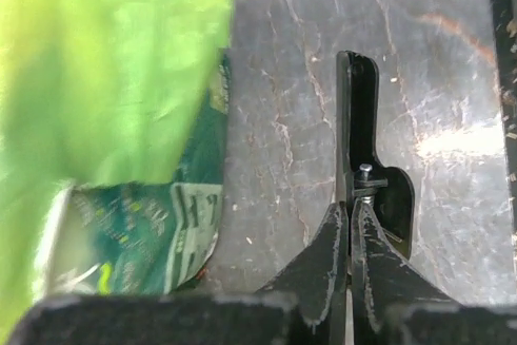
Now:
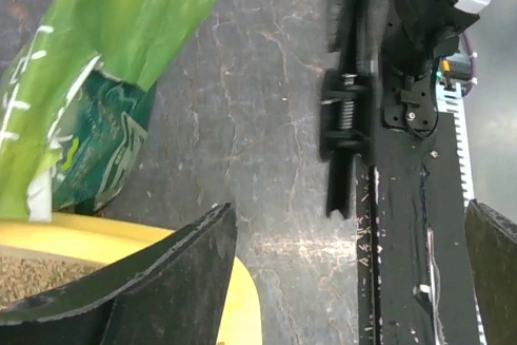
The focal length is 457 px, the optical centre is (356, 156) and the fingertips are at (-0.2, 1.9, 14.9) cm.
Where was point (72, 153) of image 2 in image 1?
[104, 282]
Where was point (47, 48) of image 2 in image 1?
out of view
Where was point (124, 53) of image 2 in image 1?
[120, 146]
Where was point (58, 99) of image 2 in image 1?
[31, 266]
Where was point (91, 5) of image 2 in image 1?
[32, 122]
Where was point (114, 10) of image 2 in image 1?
[80, 99]
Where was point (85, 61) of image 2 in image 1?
[52, 200]
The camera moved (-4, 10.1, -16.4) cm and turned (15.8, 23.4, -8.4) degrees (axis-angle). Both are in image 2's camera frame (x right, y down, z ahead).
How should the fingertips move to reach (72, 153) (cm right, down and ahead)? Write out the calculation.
Same point in image 1: (104, 282)
Lens distortion: small
Without the rotation = (104, 282) rotated by (-15.8, -23.4, 8.4) degrees = (-361, 455)
Disparity in x = -361 - 72 = -433 px
Pixels from centre = -361 - 356 = -717 px
Depth = (focal length · move right - pixels from centre · move ahead) / disparity = (457 · (-4) - (-717) · (-16.4)) / (-433) = (-1828 - 11758.8) / (-433) = -13586.8 / (-433) = 31.4 cm
Right of the camera ≈ -19.8 cm
Down from the camera ≈ -0.2 cm
Offset = (right, down, depth) - fingertips = (-19.8, -0.2, 31.4) - (-0.2, 1.9, 14.9) = (-19.6, -2.1, 16.5) cm
Between the fingers? no
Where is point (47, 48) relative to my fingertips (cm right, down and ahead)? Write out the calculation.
Same point in image 1: out of view, so can't triangulate
Estimated depth ≈ 26.7 cm
Right of the camera ≈ -18.3 cm
Down from the camera ≈ -6.4 cm
Offset = (right, down, depth) - fingertips = (-18.3, -6.4, 26.7) - (-0.2, 1.9, 14.9) = (-18.1, -8.3, 11.8) cm
Between the fingers? no
